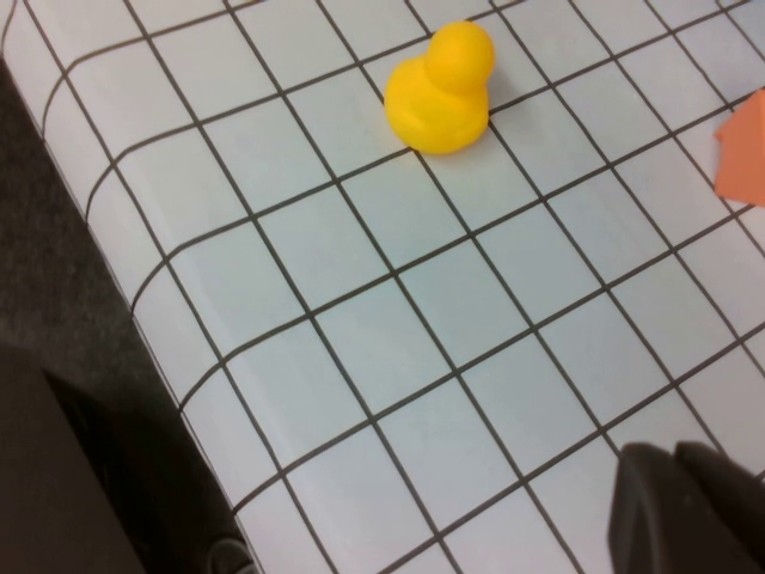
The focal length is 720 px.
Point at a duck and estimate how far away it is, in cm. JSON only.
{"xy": [441, 90], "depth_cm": 30.5}
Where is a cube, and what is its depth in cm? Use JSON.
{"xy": [746, 148], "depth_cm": 30.8}
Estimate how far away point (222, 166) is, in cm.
30.7
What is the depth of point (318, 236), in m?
0.30
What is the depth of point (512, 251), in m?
0.30
